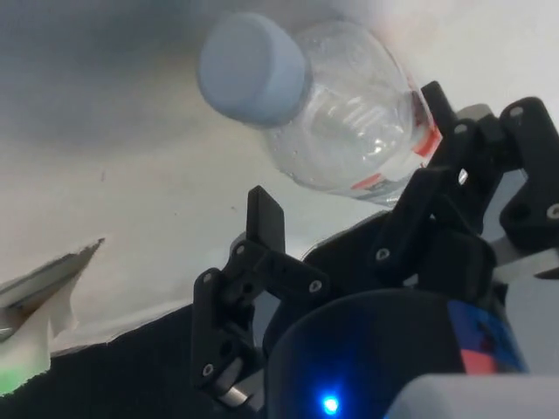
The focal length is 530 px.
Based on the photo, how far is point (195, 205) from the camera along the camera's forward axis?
0.381 metres

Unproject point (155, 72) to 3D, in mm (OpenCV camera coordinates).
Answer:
(-48, -57, 207)

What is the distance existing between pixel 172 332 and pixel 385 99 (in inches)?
31.69

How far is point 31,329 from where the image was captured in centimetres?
46.6

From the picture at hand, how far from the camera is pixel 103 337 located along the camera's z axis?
84.3 centimetres

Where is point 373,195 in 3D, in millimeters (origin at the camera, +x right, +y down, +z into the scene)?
(43, -11, 247)

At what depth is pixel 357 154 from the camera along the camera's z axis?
20.1 centimetres

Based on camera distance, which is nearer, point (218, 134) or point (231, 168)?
point (218, 134)

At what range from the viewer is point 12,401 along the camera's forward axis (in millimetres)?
884

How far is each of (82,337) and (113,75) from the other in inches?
25.98

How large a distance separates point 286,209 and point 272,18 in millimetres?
293

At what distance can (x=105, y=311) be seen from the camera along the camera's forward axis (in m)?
0.648

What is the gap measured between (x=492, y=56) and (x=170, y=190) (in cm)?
20.9

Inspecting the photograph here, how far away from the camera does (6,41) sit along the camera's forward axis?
0.163 m

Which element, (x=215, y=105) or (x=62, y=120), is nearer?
(x=215, y=105)

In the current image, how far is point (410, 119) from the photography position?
0.671ft
